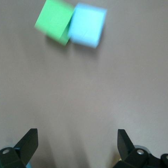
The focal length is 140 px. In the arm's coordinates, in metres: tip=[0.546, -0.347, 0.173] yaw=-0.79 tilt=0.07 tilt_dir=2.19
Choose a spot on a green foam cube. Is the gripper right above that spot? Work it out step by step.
Green foam cube: pixel (54, 21)
Going straight down, the gripper lands at: (86, 104)
Offset right in the image ≈ -0.060 m
Offset up in the image ≈ 0.184 m
Image right, in the arm's axes = (cos(yaw), sin(yaw)) = (cos(-0.79), sin(-0.79)) = (0.704, -0.710)
Image up, in the arm's axes = (-sin(yaw), cos(yaw)) = (0.710, 0.704)
Move = offset right · image right + offset up · image up = -0.060 · (0.704, -0.710) + 0.184 · (0.710, 0.704) = (0.088, 0.172) m
Target = tip + move = (0.546, -0.347) + (0.088, 0.172) = (0.634, -0.175) m
Distance to move = √(0.088² + 0.172²) = 0.193 m
Lined up (within 0.02 m)? 0.193 ≥ 0.02, so no
